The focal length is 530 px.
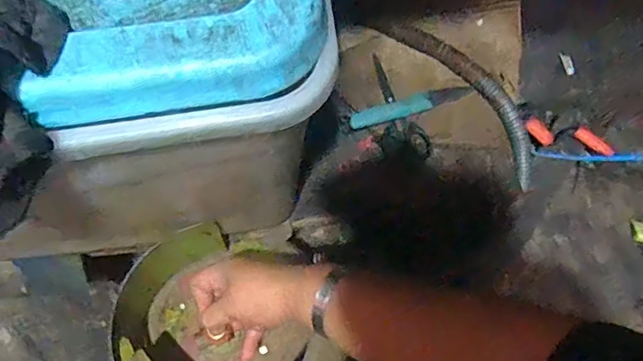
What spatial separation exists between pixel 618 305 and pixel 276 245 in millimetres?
536

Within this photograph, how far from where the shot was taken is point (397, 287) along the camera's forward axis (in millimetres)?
621

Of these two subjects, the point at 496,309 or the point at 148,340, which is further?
the point at 496,309

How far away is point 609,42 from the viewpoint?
2.874 ft

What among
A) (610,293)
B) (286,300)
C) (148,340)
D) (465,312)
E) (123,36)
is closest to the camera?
(123,36)

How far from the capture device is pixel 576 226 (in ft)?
2.702

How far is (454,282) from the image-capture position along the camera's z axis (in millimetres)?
628

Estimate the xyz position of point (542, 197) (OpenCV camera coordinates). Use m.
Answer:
(0.347, 0.026, 0.828)

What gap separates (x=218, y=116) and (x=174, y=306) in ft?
1.111

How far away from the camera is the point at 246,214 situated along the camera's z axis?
0.602 metres

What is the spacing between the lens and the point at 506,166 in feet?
2.127

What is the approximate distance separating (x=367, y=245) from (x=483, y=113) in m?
0.215

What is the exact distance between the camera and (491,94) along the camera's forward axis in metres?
0.652

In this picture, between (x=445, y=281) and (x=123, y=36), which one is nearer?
(x=123, y=36)

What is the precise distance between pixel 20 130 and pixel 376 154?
43.5 centimetres

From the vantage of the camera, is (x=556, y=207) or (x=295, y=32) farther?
(x=556, y=207)

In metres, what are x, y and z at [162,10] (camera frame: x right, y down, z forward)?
(-0.084, -0.090, 0.280)

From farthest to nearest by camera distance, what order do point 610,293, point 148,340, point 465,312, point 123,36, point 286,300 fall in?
point 610,293 → point 465,312 → point 148,340 → point 286,300 → point 123,36

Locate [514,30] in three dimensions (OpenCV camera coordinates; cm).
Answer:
(24.7, -19.1, 67.4)

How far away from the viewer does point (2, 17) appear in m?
0.249

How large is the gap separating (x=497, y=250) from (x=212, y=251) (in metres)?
0.336

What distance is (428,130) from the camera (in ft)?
2.101

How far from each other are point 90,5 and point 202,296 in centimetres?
29.3
